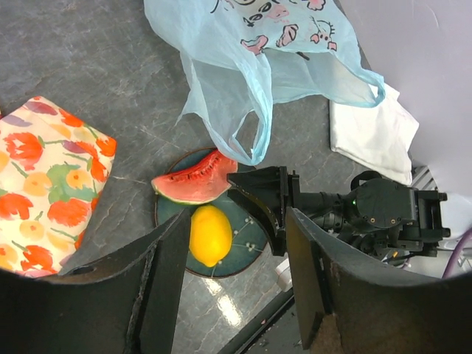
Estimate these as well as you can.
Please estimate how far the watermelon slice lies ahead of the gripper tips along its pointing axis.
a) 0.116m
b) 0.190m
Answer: b
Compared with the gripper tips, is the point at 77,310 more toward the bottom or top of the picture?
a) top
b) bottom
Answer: b
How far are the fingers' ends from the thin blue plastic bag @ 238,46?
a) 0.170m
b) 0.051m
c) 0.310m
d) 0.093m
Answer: c
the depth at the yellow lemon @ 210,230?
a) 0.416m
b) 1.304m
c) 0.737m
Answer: a
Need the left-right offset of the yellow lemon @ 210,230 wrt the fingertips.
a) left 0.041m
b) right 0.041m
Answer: a
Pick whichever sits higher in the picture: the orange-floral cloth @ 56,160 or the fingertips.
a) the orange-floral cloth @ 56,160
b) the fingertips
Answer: a
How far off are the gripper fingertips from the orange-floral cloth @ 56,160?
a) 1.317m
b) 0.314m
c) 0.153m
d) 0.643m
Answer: b
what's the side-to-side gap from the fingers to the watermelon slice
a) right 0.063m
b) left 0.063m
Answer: b
